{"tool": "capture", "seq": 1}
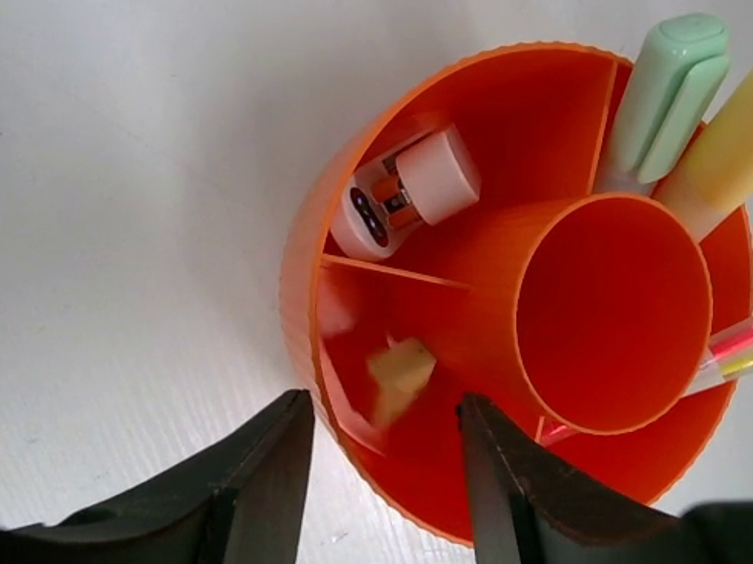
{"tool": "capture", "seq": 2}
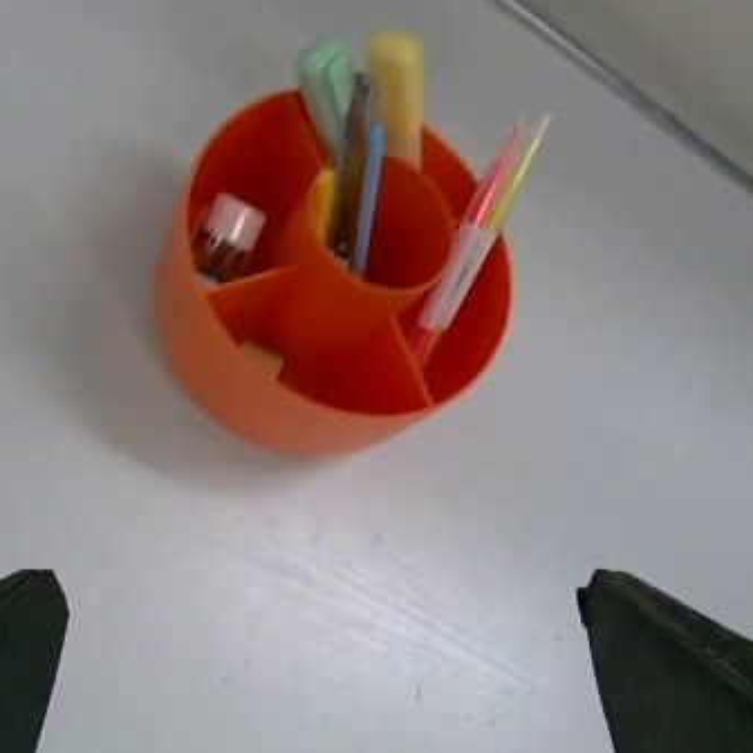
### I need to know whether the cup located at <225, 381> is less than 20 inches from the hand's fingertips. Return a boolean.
true

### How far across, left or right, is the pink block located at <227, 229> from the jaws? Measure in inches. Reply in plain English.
Should be 1.8 inches left.

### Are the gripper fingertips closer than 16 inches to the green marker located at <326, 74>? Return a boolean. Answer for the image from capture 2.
true

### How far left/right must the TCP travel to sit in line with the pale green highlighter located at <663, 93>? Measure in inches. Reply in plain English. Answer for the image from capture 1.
That's 2.9 inches right.

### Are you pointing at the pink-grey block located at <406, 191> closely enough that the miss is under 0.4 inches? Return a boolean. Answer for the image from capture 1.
false

